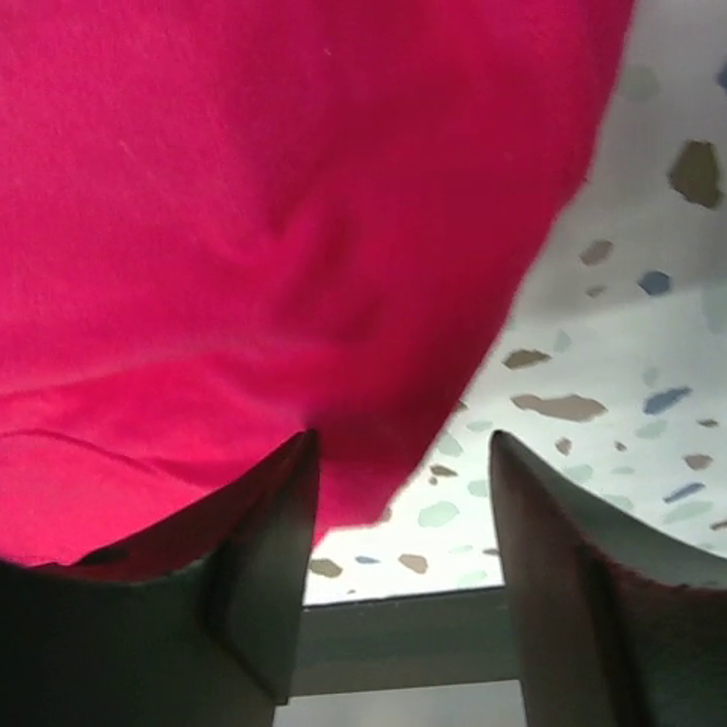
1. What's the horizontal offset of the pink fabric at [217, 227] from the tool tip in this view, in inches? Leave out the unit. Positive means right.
-1.7
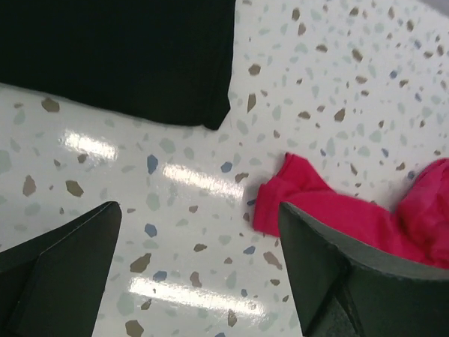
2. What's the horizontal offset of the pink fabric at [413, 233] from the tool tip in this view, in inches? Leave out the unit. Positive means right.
+10.7
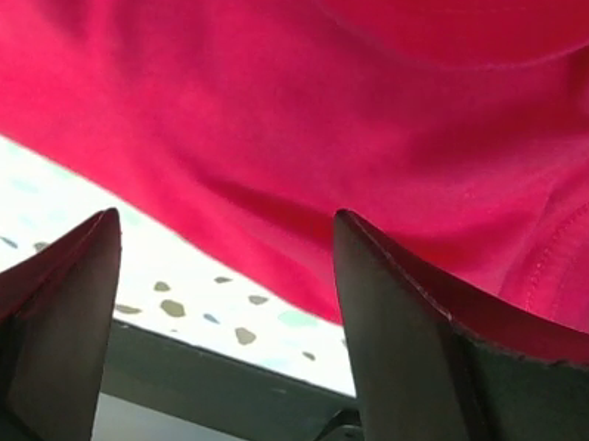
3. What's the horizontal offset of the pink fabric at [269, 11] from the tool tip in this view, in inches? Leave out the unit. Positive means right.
+0.5
